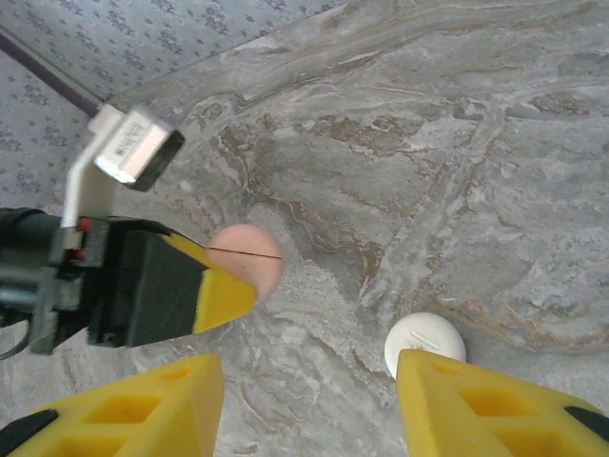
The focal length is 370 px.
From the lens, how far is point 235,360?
1.059 ft

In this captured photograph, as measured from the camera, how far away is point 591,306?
8.19 inches

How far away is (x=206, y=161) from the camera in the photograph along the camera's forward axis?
484mm

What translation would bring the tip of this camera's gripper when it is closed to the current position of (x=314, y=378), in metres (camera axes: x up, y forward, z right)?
(-0.077, 0.185, 0.005)

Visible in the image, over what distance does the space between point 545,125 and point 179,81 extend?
574 mm

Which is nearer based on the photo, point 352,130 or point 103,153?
point 103,153

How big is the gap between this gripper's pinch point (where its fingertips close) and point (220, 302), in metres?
0.119

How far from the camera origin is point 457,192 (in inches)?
11.04

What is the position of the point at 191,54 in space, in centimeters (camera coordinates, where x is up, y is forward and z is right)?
(31.2, 66.2, -20.4)

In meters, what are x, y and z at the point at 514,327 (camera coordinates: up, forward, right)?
(-0.060, 0.224, 0.126)

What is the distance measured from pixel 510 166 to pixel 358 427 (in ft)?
0.696

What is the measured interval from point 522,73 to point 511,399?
30.6 cm

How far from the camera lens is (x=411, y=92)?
1.140 feet

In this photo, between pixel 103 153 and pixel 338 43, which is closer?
pixel 103 153

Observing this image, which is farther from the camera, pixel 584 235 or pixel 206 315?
pixel 584 235

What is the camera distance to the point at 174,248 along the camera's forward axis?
194 mm

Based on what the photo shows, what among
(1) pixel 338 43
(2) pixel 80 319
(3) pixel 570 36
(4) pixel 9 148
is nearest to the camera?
(2) pixel 80 319

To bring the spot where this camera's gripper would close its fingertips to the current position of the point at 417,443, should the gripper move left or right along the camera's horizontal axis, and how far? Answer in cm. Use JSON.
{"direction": "right", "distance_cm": 2.3}

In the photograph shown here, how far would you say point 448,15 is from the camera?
366 millimetres

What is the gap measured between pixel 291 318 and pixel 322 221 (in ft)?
0.296

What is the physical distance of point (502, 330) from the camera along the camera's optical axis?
0.740ft

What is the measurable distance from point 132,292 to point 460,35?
0.353 meters

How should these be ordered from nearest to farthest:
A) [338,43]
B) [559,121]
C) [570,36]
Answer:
[559,121] < [570,36] < [338,43]

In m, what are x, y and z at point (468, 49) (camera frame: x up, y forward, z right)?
(0.163, 0.334, 0.148)

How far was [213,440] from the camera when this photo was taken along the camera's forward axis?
87 millimetres

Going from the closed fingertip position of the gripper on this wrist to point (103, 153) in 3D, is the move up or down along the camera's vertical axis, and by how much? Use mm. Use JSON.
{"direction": "up", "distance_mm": 74}

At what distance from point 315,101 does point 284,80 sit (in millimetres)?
78
